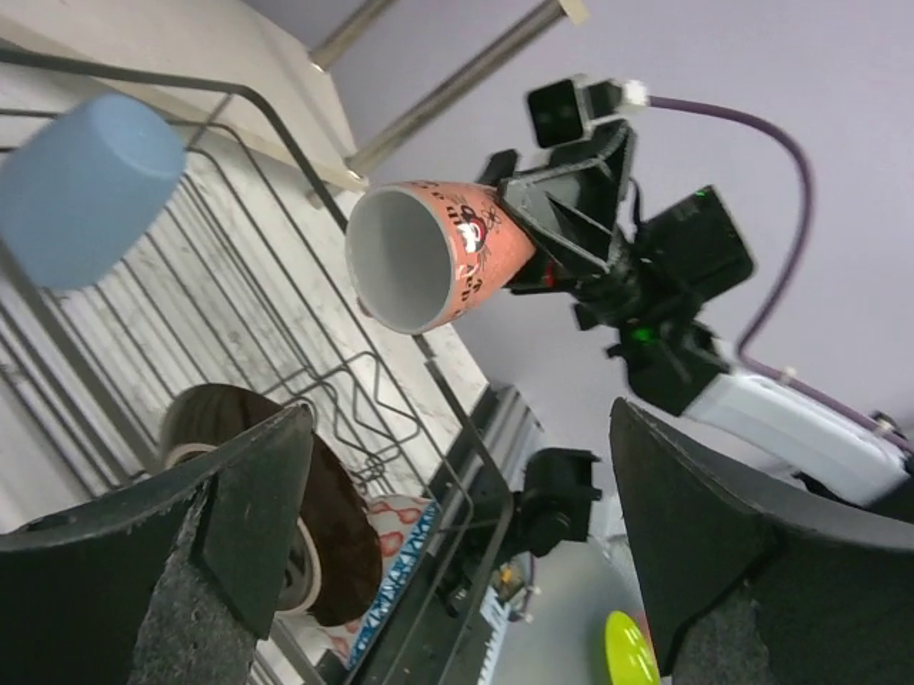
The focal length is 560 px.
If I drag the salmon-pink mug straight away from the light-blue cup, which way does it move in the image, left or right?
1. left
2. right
2
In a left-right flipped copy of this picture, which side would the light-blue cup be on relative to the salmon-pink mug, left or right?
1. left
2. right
2
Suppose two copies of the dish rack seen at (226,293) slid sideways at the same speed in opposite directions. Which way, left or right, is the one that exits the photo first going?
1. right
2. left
2
